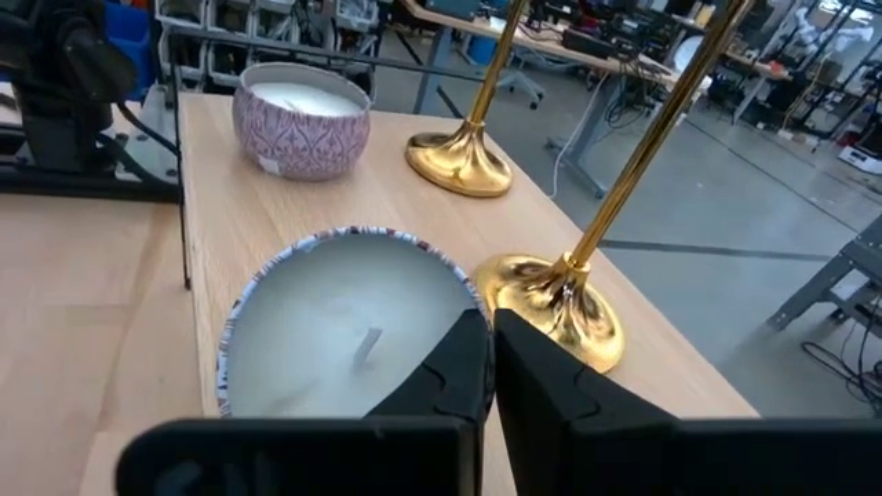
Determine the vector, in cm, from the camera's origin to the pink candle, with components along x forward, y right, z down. 18.7, -5.8, -5.4
